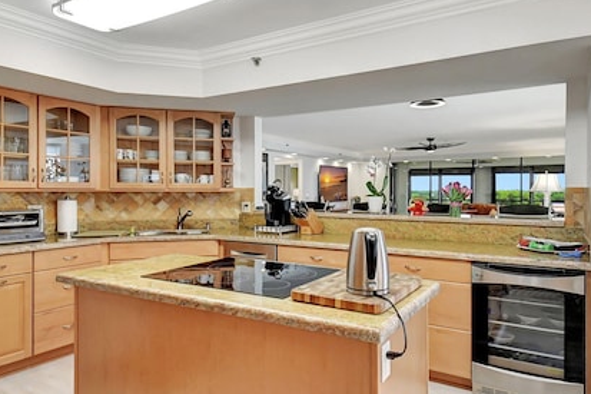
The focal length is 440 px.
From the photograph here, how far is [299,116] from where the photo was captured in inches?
253

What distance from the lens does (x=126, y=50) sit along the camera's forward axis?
139 inches

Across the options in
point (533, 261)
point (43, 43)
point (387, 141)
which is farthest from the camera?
point (387, 141)

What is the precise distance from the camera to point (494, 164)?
12.9 meters

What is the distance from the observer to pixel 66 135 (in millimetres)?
3845

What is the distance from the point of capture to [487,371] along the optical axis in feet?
8.83

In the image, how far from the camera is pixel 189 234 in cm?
421

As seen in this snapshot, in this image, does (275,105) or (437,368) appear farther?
(275,105)

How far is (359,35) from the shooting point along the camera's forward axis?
2.91m

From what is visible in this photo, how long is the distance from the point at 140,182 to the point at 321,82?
79.0 inches

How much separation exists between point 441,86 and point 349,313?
241 cm

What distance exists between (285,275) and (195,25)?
1999mm

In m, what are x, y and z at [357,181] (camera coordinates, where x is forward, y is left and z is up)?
(13.34, -1.88, 0.46)

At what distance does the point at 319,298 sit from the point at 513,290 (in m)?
1.74

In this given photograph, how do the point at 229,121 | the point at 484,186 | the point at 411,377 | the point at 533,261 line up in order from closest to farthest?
the point at 411,377, the point at 533,261, the point at 229,121, the point at 484,186

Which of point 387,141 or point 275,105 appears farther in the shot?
point 387,141

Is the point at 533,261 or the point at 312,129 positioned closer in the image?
the point at 533,261

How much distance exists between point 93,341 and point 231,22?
2151 millimetres

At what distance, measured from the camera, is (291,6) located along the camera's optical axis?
279cm

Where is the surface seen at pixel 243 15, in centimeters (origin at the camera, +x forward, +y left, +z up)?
(292, 33, 117)

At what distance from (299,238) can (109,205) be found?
6.33ft

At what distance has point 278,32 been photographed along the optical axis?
320cm

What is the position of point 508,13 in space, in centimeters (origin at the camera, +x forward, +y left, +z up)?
(243, -117, 100)
